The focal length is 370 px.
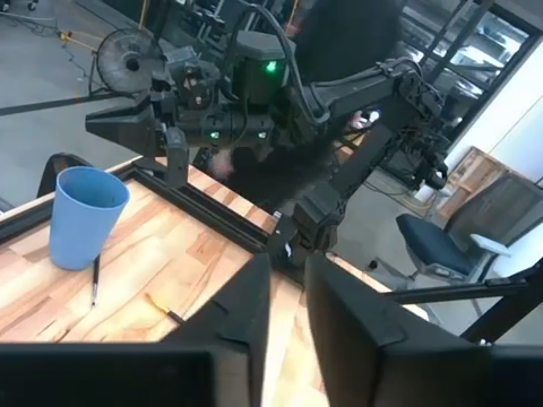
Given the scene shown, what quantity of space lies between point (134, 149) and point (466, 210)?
2526 millimetres

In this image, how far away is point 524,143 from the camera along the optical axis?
154.15 inches

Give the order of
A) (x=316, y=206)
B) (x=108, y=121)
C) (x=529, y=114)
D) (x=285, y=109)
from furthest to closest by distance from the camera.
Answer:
(x=529, y=114), (x=316, y=206), (x=285, y=109), (x=108, y=121)

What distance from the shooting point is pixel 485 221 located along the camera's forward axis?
232.2cm

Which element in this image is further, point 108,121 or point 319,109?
point 319,109

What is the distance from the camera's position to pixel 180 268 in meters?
0.589

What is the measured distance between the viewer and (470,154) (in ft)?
13.648

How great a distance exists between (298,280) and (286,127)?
0.358 m

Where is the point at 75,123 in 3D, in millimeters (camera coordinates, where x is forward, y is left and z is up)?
(2421, 1323, 538)

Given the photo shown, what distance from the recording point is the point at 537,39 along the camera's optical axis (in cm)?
372.5

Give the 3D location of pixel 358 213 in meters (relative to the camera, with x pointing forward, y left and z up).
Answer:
(3.441, -0.802, -0.090)

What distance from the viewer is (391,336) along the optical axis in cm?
6.1

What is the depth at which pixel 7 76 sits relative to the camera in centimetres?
247.6

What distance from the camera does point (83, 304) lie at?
0.447m

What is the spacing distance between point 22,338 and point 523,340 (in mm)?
3626

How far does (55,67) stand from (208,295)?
3.210m

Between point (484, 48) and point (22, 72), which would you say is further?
point (484, 48)

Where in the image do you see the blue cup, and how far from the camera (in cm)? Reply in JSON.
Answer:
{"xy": [86, 215], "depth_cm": 41.9}
